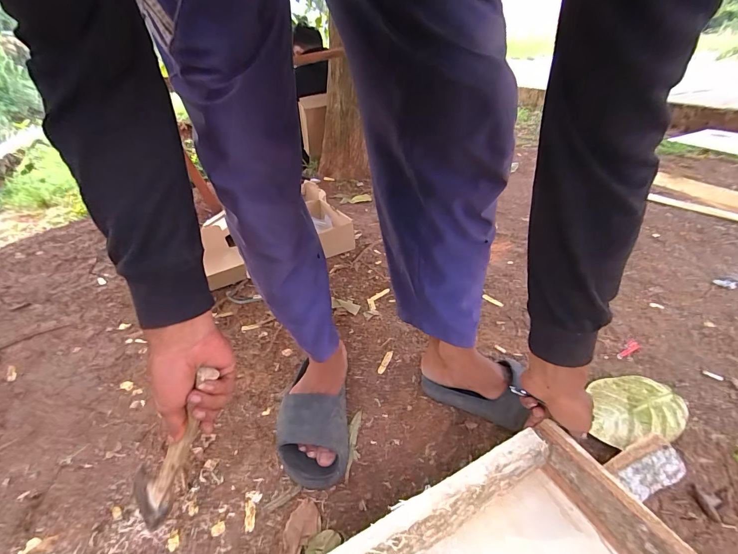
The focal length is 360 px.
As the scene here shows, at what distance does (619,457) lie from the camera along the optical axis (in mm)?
536

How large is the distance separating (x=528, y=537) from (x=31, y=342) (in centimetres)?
111.4

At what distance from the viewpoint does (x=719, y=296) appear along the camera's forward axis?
2.879 ft

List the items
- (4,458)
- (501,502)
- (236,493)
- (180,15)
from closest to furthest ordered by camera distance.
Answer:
1. (180,15)
2. (501,502)
3. (236,493)
4. (4,458)

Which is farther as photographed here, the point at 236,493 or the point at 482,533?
the point at 236,493

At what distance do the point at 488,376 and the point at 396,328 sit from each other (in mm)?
267

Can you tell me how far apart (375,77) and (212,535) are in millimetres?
666

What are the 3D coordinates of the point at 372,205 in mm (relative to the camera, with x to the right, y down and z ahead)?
(15, -299, 1486)

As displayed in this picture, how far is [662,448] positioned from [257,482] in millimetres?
613

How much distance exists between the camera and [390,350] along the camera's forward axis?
76.9cm

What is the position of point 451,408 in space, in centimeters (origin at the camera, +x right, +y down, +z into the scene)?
(14.8, 23.4, 63.4)

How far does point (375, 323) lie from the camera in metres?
0.844

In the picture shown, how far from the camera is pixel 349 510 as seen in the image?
517mm

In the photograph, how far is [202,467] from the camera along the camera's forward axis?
0.577 m

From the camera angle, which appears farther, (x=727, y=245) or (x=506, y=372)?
(x=727, y=245)

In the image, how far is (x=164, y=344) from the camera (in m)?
0.350

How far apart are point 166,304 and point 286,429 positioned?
339mm

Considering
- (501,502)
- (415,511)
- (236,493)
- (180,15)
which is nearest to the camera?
(180,15)

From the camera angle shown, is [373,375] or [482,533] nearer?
[482,533]

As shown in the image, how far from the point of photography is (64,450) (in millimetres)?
627

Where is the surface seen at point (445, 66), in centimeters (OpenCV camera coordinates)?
(8.9, -24.5, 41.5)

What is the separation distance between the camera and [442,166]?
462mm

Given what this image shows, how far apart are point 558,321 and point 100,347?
38.12 inches
